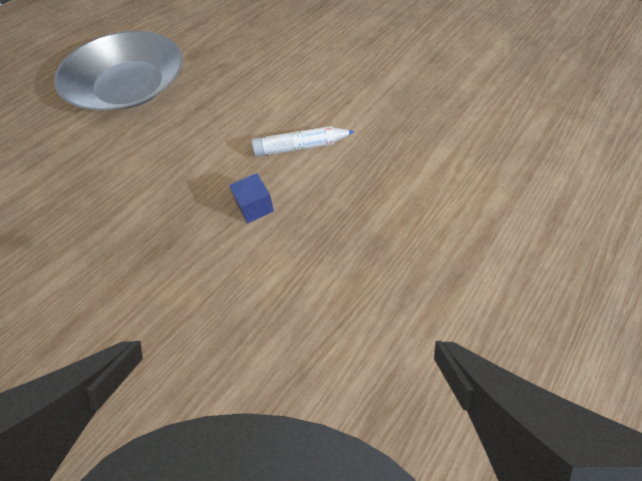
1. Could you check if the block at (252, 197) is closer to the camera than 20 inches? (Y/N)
Y
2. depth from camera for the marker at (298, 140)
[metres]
0.357 metres from the camera.
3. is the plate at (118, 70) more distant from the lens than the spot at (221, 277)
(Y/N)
Y
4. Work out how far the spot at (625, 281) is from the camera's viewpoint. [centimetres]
Approximately 30.0 centimetres.
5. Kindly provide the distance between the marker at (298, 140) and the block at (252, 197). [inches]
Around 3.6 inches.
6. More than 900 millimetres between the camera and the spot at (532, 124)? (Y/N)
N
